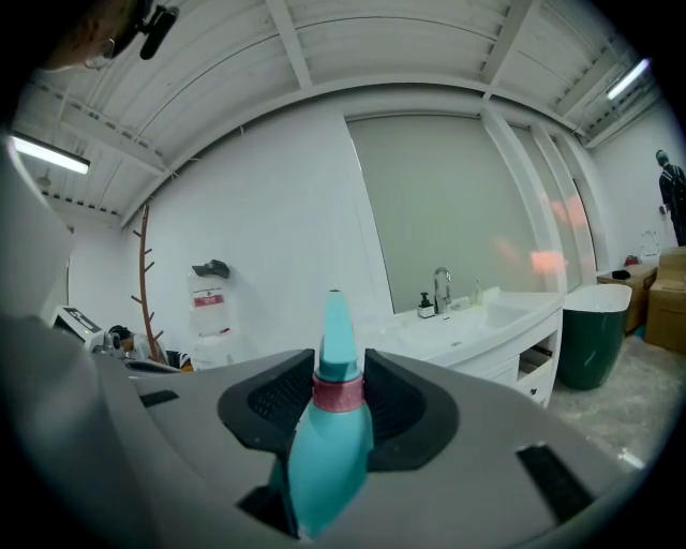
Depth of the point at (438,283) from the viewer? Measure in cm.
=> approximately 84.8cm
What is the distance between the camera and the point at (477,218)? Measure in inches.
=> approximately 41.3in
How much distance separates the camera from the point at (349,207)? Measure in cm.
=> approximately 101.5cm
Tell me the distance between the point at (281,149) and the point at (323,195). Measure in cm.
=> approximately 65.4cm
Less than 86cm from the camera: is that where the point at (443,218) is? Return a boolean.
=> false
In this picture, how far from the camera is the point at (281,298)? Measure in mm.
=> approximately 1025mm
